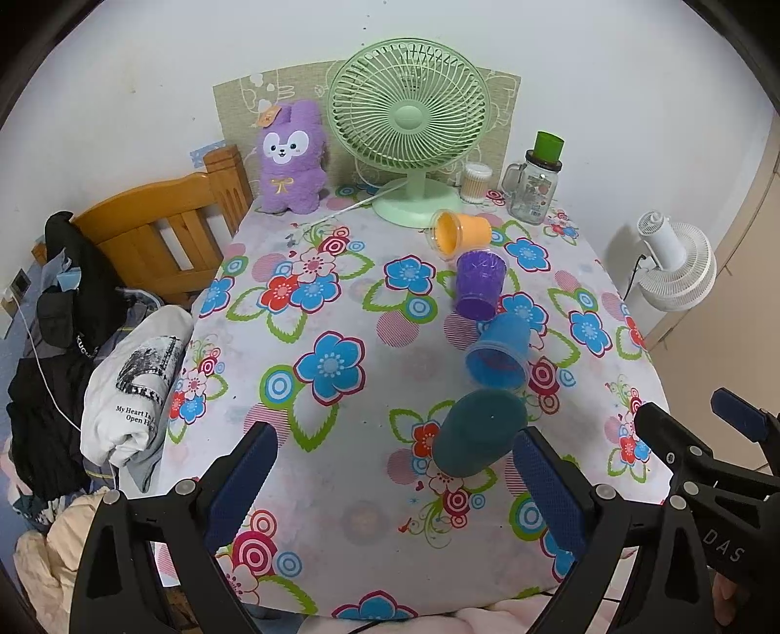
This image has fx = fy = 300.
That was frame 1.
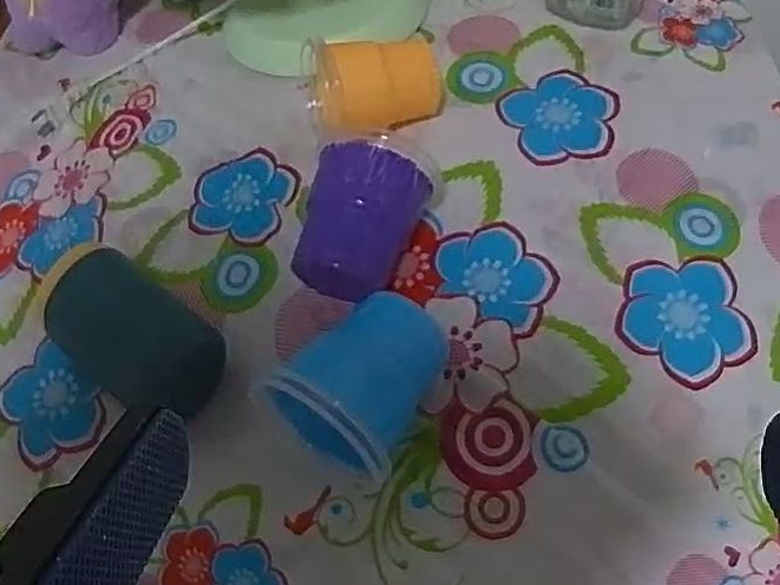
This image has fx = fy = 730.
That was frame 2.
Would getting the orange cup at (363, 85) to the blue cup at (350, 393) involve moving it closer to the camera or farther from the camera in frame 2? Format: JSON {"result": "closer"}
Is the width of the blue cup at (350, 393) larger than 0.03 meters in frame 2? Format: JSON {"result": true}
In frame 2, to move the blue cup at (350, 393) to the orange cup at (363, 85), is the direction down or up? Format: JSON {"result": "up"}
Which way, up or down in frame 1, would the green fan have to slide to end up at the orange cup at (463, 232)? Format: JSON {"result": "down"}
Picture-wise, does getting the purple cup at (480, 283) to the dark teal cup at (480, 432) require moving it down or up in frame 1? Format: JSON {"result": "down"}
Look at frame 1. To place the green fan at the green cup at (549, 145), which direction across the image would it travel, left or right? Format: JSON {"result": "right"}
